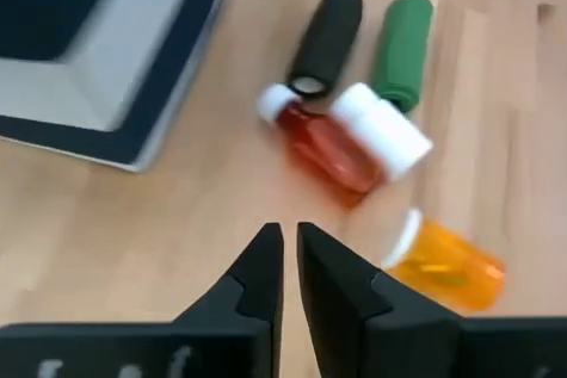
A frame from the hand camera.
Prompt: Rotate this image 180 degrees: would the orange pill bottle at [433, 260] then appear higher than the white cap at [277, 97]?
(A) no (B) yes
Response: B

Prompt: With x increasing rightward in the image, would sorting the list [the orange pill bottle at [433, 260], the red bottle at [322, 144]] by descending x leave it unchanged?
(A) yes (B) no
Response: A

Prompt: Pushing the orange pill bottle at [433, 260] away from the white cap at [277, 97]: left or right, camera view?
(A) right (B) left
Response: A

